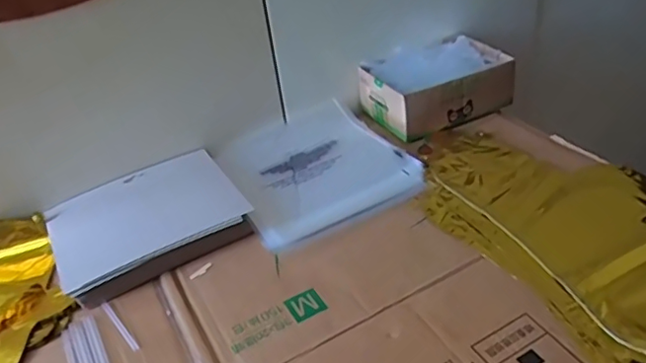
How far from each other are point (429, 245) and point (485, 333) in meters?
0.13

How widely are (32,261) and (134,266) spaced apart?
0.475ft

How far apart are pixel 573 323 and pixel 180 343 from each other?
363 millimetres

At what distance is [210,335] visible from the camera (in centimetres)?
53.9

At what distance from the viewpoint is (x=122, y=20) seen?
72.9 cm

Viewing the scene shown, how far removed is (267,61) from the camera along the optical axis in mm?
773

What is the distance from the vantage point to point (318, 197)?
68.3cm

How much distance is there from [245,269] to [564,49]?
1.33m

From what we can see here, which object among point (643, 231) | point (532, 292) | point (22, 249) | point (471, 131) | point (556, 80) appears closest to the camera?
point (532, 292)

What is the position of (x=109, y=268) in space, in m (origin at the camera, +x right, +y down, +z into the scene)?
(-0.227, 0.093, 0.597)

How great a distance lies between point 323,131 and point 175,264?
29.9cm

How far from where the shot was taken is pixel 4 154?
28.05 inches

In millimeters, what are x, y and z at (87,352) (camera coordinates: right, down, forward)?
(-224, 163, 536)

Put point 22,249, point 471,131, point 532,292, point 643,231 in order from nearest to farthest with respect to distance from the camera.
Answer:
point 532,292, point 643,231, point 22,249, point 471,131

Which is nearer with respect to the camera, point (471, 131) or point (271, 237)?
point (271, 237)

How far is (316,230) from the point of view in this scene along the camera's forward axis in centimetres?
64.1

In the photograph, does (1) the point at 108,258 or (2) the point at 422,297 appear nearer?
(2) the point at 422,297

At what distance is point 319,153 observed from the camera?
0.76 m

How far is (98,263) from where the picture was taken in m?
0.60

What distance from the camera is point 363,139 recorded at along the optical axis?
0.77 meters

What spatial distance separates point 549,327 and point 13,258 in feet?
1.97

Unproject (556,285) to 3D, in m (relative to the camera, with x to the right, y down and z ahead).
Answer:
(0.223, 0.100, 0.539)

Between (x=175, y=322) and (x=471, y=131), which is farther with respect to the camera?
(x=471, y=131)
